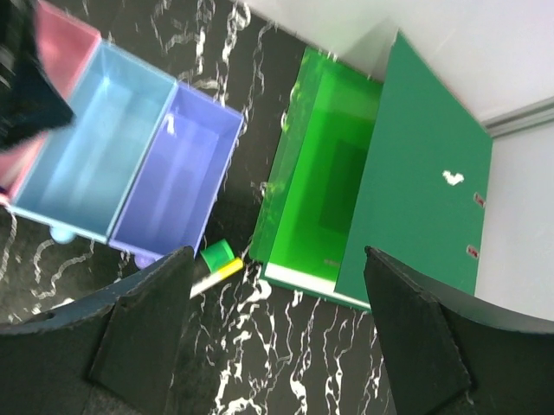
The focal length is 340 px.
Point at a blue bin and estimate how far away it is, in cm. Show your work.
Pixel: (78, 183)
Opposite edges: (52, 235), (145, 63)
Size in pixels = sqrt((145 - 52)**2 + (235 - 63)**2) = 196 px
Real size ~ 17.9 cm
Depth = focal length * real size / size in pixels = 340 * 17.9 / 196 = 31.1 cm
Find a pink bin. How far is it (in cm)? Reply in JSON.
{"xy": [67, 42], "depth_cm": 32.8}
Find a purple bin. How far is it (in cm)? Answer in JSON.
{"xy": [166, 211], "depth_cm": 37.8}
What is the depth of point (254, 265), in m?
0.422
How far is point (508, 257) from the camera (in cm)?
49.9
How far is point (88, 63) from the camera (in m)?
0.296
